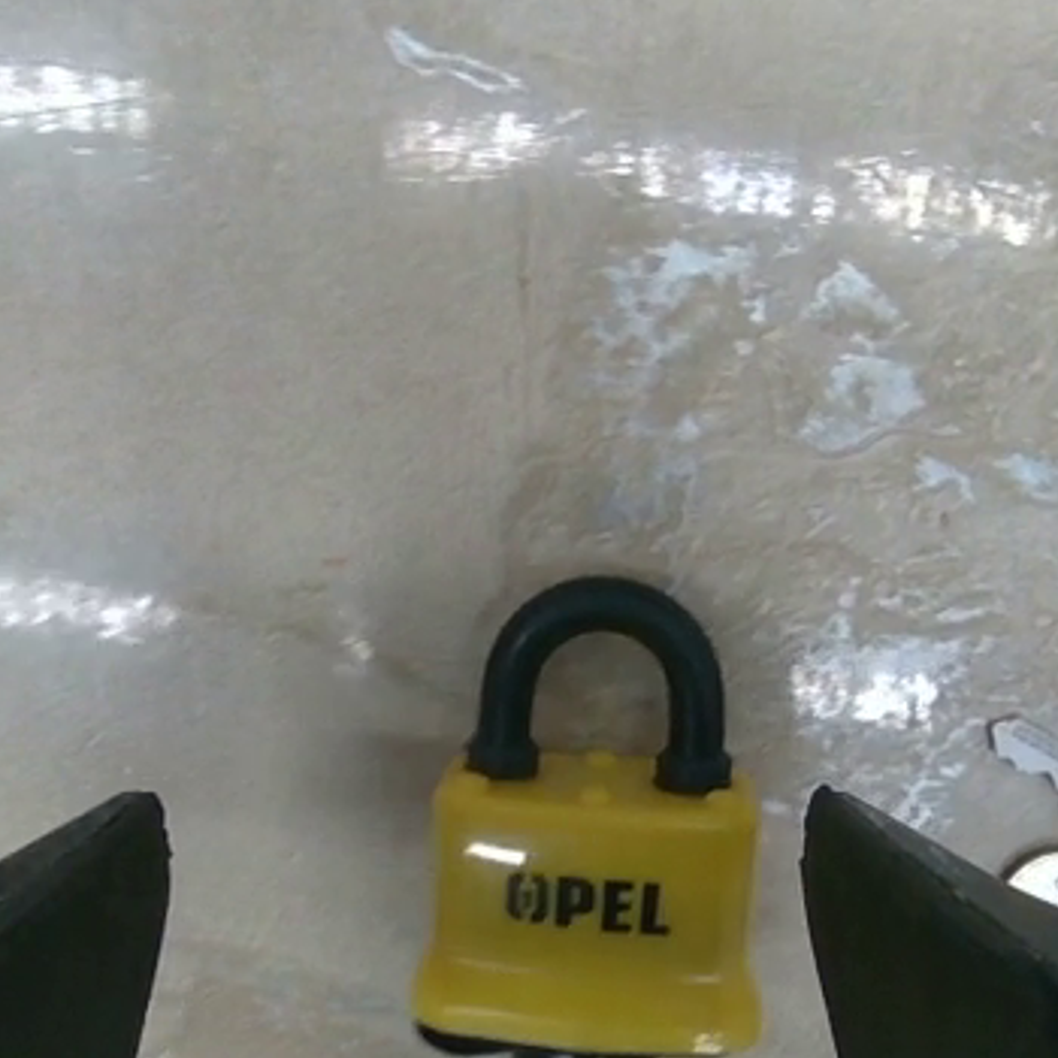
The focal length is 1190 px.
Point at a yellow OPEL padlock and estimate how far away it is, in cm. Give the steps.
Location: (597, 872)
Edges: (436, 831), (757, 831)
Apparent span = 757 - 436 = 321 px
True span: about 4.3 cm
Depth = focal length * true span / apparent span = 1190 * 4.3 / 321 = 15.9 cm
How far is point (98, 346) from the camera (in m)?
0.162
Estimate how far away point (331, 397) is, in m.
0.164
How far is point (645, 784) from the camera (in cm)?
16.6
